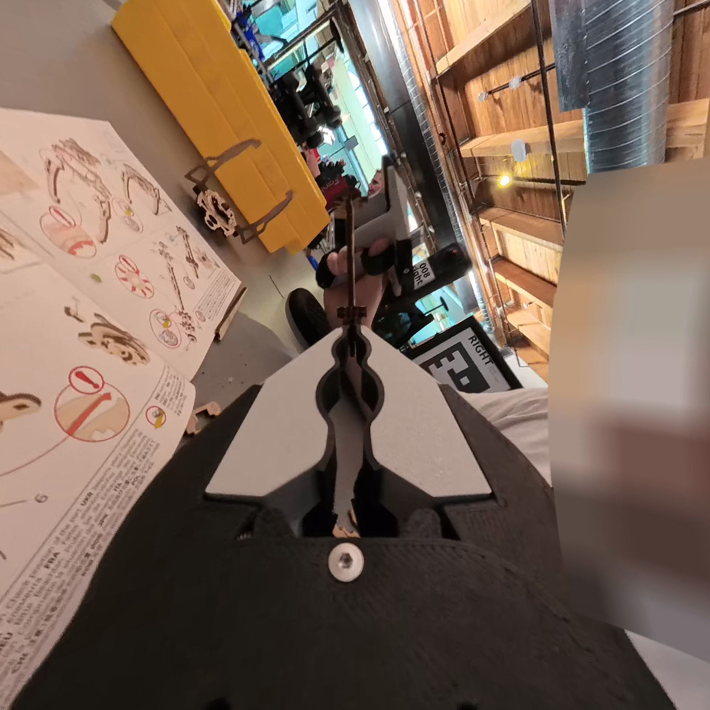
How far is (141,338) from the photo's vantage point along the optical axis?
5.99 inches

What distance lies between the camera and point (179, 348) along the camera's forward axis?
0.568 feet

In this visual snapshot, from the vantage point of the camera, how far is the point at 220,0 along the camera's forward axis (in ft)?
8.890

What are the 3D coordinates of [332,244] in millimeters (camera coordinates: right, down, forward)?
(-112, -540, 1462)

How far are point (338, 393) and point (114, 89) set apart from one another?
1.116 feet

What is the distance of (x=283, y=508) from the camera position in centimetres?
6.6

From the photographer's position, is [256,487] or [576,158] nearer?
[256,487]

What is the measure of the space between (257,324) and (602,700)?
0.958ft

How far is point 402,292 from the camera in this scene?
36.5 centimetres

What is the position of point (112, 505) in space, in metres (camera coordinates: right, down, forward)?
(-0.079, 0.049, 0.097)

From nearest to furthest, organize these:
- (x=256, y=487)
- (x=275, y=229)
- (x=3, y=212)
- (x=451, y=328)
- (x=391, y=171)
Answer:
1. (x=256, y=487)
2. (x=3, y=212)
3. (x=391, y=171)
4. (x=275, y=229)
5. (x=451, y=328)

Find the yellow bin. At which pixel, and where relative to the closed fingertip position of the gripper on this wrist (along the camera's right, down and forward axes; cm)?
(215,107), offset (-15.9, -26.9, 18.9)

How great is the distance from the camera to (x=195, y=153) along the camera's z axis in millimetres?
357

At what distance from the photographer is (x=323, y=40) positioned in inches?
184.32

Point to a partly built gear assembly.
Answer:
(217, 213)

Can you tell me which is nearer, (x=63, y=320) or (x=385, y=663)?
(x=385, y=663)

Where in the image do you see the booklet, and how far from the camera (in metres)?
[77,307], 0.115 metres

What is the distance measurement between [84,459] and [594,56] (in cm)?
294.6

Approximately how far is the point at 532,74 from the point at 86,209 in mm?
4869

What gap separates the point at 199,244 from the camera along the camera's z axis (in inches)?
10.09
